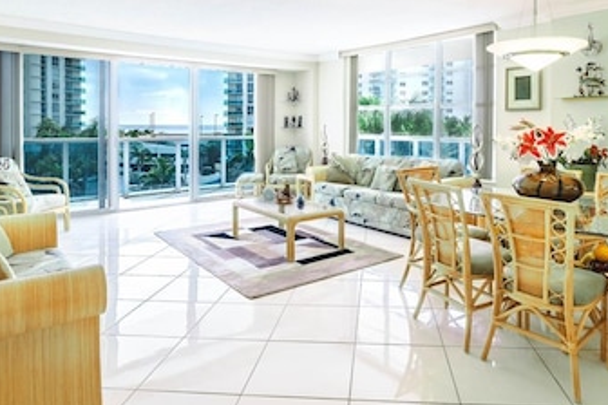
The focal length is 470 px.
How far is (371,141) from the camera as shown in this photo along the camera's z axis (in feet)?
23.9

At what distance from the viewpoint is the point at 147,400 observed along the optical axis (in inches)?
92.5

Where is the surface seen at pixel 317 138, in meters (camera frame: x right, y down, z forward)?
(0.30, -1.16, 8.20)

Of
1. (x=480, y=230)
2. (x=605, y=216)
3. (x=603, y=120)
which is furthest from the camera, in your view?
(x=603, y=120)

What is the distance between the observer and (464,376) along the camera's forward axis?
2394 millimetres

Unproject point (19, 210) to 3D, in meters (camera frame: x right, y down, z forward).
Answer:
(-2.85, 0.05, 5.20)

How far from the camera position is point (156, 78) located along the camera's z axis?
740 cm

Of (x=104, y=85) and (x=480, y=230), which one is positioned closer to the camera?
(x=480, y=230)

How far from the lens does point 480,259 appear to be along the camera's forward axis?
8.96 ft

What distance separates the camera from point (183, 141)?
25.6ft

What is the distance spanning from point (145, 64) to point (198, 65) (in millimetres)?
773

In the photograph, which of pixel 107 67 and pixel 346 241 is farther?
pixel 107 67

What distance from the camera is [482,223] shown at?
273 cm

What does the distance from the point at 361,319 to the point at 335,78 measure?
17.4 ft

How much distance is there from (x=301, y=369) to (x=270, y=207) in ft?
9.03

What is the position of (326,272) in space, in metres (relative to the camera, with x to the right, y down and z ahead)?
(0.23, 0.58, 4.12)

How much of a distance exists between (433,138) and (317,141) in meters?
2.44

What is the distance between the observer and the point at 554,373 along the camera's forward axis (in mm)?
2368

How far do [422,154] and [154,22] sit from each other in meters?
3.87

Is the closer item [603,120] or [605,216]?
[605,216]

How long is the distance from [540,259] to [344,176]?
15.0ft

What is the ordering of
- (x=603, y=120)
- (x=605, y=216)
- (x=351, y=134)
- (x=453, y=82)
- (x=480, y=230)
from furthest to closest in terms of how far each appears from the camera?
(x=351, y=134)
(x=453, y=82)
(x=603, y=120)
(x=480, y=230)
(x=605, y=216)

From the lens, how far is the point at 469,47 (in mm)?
5746
